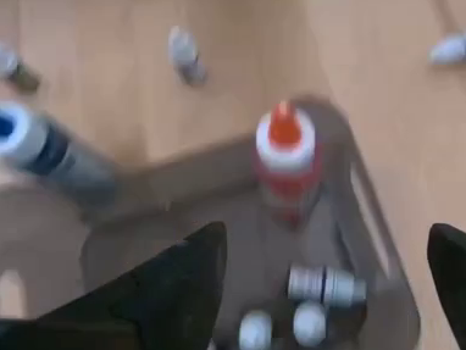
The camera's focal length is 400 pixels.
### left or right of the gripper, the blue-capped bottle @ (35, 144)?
Left!

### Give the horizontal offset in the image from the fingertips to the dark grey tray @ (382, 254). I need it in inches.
It's 2.0 inches to the right.

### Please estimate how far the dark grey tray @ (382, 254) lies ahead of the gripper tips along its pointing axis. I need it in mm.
133 millimeters.

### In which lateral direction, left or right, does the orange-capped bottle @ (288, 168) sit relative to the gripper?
It's left for the orange-capped bottle @ (288, 168).

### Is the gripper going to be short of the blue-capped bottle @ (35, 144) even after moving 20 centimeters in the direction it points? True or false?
false

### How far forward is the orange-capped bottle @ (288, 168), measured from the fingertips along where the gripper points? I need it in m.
Around 0.077 meters forward.

